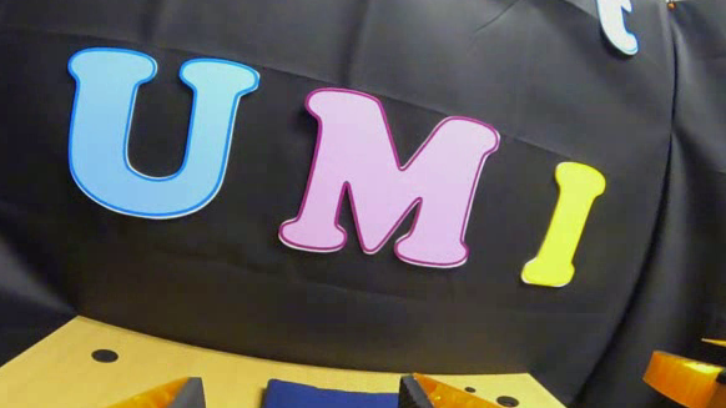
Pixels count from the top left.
Seen from the camera, the spot at (629, 222) lies at a depth of 729 millimeters.
Of the two, the spot at (182, 326) and the spot at (59, 114), the farther is the spot at (182, 326).
The real-world distance between the spot at (192, 325) and the spot at (317, 175) is approximately 371 millimeters.
The estimated distance from the spot at (346, 207) to the spot at (59, 114) is 505 millimeters.
The spot at (192, 325) has a depth from the camera of 624 millimeters.
